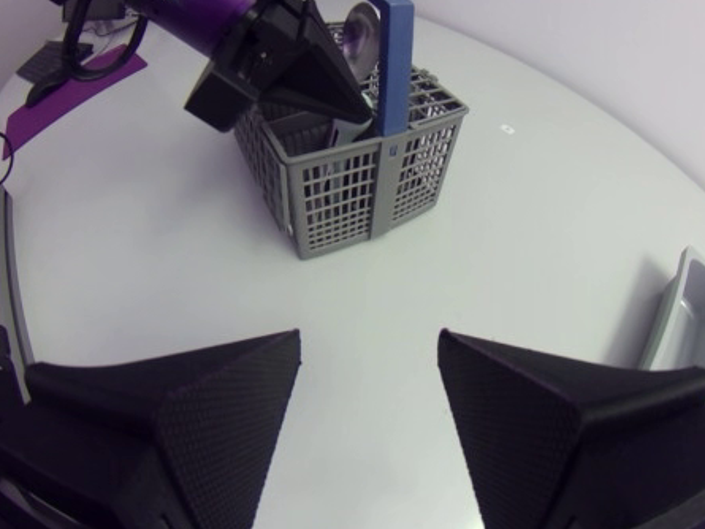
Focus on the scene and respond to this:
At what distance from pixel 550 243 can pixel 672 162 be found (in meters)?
0.44

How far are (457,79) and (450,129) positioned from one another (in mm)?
320

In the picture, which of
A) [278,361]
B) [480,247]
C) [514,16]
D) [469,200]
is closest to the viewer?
[278,361]

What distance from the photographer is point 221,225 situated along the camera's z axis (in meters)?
0.33

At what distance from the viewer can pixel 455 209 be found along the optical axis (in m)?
0.35

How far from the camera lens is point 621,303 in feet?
0.96

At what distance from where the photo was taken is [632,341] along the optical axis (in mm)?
269

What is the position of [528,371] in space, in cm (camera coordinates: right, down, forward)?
(3.6, 2.2, 6.5)

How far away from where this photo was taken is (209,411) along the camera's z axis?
0.06m

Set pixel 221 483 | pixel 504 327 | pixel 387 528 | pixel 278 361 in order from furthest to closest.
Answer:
pixel 504 327 > pixel 387 528 > pixel 278 361 > pixel 221 483

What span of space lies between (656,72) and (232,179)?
69.6 cm

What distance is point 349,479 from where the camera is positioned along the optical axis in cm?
21.8

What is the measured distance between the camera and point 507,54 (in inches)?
23.55

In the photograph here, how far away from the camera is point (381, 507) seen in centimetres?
20.6

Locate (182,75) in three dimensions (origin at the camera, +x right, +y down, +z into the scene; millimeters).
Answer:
(-296, -318, 507)

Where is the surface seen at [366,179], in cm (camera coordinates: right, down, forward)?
(1.0, -6.2, 25.8)

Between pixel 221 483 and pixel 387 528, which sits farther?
pixel 387 528

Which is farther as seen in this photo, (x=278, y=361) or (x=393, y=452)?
(x=393, y=452)

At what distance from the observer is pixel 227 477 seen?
69 millimetres

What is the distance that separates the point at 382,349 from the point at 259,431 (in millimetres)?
193

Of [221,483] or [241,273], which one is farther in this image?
[241,273]

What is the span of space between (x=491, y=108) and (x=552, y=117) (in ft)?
0.35

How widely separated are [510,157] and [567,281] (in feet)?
0.59
